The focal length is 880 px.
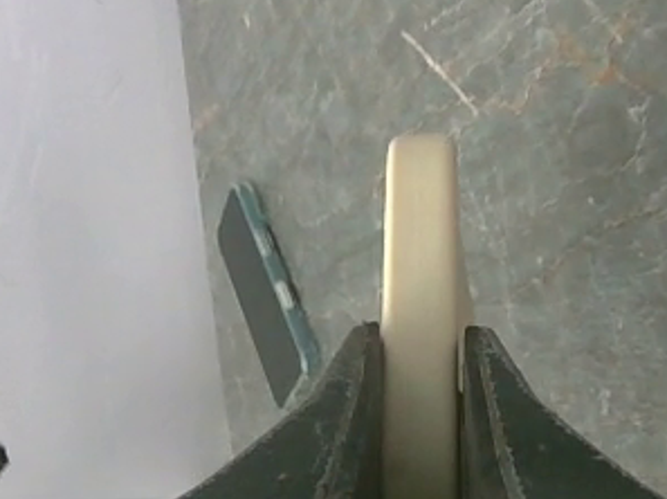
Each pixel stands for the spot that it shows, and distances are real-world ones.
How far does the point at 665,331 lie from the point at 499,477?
0.219 metres

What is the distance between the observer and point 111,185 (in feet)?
2.532

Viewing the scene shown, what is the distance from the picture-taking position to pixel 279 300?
566 mm

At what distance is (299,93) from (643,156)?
0.277 metres

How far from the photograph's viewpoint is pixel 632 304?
29.4 cm

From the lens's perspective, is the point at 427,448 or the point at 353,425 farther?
the point at 427,448

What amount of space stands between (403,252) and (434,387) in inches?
0.90

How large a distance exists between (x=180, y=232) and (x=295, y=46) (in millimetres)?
321

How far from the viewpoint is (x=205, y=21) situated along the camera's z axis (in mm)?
655

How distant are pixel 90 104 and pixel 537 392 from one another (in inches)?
20.92

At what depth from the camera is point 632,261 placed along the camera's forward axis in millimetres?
291

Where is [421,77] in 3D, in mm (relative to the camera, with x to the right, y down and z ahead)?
(40, -78, 397)

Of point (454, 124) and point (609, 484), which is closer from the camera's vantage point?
point (609, 484)

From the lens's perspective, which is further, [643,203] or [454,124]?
[454,124]

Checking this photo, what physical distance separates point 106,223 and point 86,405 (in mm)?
154

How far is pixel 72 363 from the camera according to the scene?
0.766m

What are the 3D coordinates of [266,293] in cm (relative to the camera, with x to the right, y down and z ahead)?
(-4.2, 2.8, 58.3)

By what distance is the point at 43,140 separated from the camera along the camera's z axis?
0.747 m

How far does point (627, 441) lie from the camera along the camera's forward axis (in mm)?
306

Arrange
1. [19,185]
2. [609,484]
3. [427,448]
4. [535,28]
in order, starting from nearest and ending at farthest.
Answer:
[609,484] → [427,448] → [535,28] → [19,185]

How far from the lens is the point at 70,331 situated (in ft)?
2.506

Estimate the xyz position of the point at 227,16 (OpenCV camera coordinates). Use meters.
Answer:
(-0.071, -0.160, 0.610)

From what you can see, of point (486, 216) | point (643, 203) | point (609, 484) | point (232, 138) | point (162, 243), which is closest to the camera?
point (609, 484)
